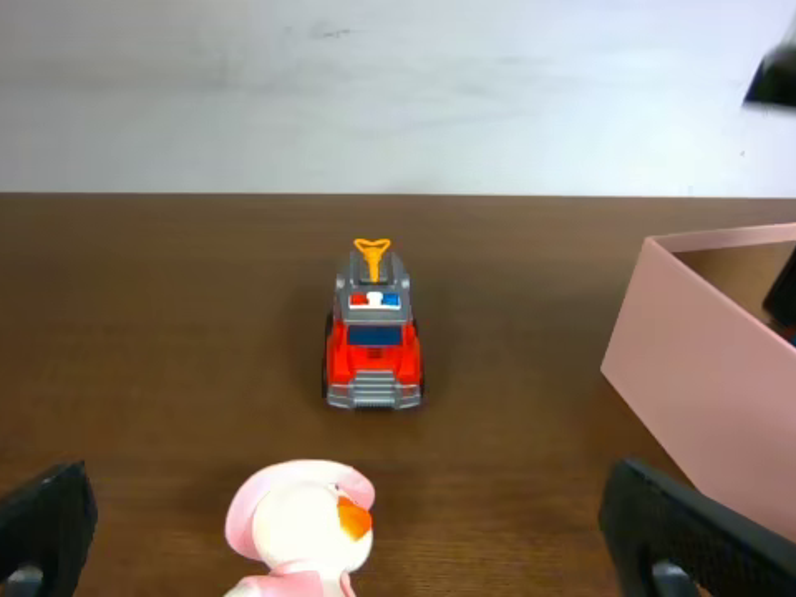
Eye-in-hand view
The pink duck toy left of the gripper? yes
Is the toy truck right of the gripper or left of it? Right, as far as I can tell.
Up or down in the image to point at the pink duck toy? Go down.
Quick check: fingertips to the toy truck, along the approach axis, how far in centimeters? 20.4 cm more.
